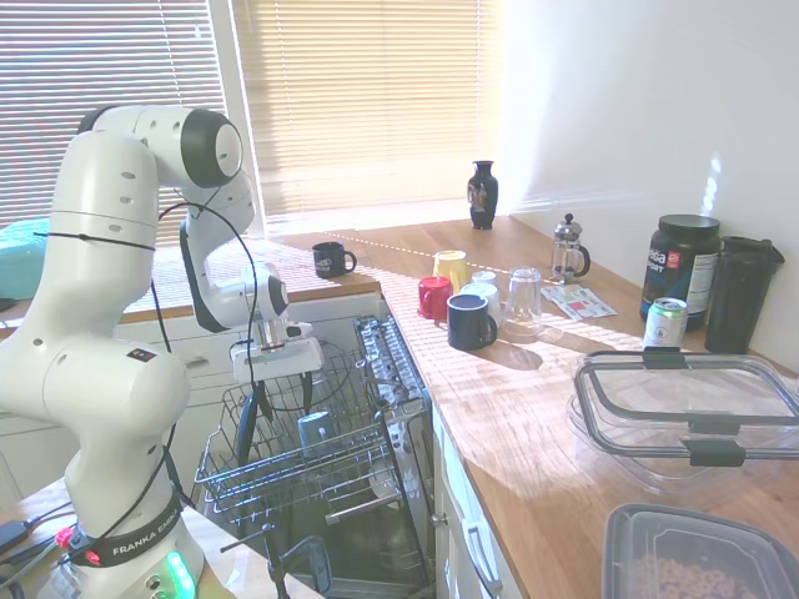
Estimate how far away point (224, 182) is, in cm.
67.5
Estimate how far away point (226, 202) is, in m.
0.79
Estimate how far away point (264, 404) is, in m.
1.10
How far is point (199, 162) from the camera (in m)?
0.63
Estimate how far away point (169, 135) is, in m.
0.63
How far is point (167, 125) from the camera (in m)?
0.63
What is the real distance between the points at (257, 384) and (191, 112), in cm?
63.4
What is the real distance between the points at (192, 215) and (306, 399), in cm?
47.6
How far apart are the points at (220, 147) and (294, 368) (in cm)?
56.5
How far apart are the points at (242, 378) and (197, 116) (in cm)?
62.2
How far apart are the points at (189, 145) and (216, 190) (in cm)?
15.1
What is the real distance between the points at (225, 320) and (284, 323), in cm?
14.2
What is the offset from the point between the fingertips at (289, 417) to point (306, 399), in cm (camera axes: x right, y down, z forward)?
4.2, -4.2, -1.4
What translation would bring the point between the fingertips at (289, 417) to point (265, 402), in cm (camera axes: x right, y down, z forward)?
-5.1, -3.6, -0.9
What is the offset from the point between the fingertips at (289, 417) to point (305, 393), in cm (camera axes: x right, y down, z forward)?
3.9, -5.6, -1.5
